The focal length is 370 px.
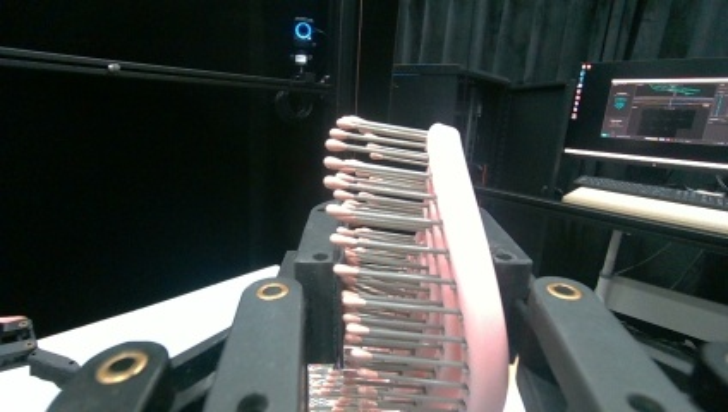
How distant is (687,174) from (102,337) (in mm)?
1756

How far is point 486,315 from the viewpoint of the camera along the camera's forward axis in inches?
2.83

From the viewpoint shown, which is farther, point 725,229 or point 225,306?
point 725,229

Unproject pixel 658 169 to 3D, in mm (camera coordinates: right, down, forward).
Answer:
(1114, -139, 1398)

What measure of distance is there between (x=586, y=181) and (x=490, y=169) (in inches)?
24.18

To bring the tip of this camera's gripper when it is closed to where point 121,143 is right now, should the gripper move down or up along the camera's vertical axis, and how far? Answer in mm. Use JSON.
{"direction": "up", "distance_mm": 180}

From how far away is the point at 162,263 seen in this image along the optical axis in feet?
3.874

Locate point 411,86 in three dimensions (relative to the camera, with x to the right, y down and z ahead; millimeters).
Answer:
(203, -505, 1578)

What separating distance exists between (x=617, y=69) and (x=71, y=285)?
6.146 ft

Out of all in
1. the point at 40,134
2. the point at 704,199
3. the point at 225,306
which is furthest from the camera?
the point at 704,199

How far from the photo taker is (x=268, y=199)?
1414 mm

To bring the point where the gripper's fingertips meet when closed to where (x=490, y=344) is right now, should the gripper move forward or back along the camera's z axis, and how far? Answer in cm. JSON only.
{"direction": "back", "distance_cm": 4.2}

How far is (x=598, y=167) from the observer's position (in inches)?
62.57

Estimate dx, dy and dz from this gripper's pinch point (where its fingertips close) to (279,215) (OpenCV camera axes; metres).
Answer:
(-0.338, 0.031, 1.351)

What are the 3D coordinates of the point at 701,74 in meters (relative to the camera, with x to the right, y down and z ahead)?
(1.087, -0.423, 1.194)

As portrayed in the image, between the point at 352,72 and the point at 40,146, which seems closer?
the point at 40,146

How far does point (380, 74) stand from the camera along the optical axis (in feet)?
4.953

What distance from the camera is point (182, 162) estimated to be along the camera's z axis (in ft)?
3.792

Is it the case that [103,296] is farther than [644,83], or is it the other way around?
[644,83]

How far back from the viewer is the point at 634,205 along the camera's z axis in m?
1.092

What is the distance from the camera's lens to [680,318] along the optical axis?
135.2cm

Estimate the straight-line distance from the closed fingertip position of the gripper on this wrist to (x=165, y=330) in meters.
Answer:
0.497

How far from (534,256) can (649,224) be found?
2.352ft

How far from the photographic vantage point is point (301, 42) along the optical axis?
53.53 inches

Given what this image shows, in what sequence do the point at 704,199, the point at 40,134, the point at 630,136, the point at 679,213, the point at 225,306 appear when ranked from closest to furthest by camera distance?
the point at 225,306, the point at 40,134, the point at 679,213, the point at 704,199, the point at 630,136

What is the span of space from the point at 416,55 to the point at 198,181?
1.468 metres

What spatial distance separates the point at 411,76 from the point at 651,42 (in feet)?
3.313
